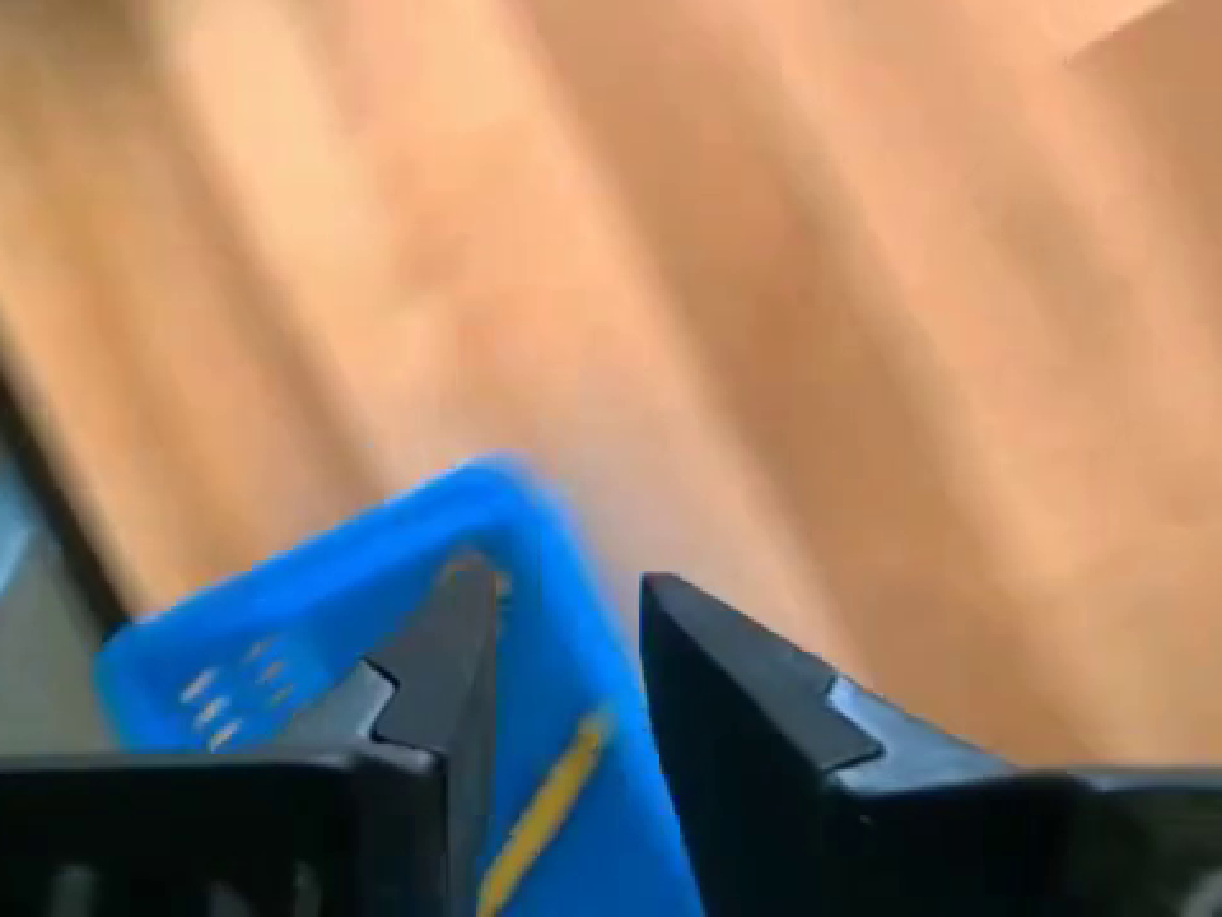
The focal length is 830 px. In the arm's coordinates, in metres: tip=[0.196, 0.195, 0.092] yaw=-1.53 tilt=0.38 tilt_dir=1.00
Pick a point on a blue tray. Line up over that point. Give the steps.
Blue tray: at (339, 587)
Going straight down, the gripper lands at: (684, 479)
Offset right in the picture ≈ -0.090 m
Offset up in the picture ≈ -0.032 m
Picture right, in the arm's axes = (cos(yaw), sin(yaw)) = (cos(-1.53), sin(-1.53)) = (0.041, -0.999)
Picture up, in the arm's axes = (-sin(yaw), cos(yaw)) = (0.999, 0.041)
Move = offset right × picture right + offset up × picture up = -0.090 × (0.041, -0.999) + (-0.032) × (0.999, 0.041) = (-0.036, 0.089) m
New position = tip + move = (0.196, 0.195) + (-0.036, 0.089) = (0.160, 0.284) m
Length of the move = √((-0.036)² + 0.089²) = 0.096 m
Lined up before moving (within 0.02 m)? 0.096 ≥ 0.02, so no
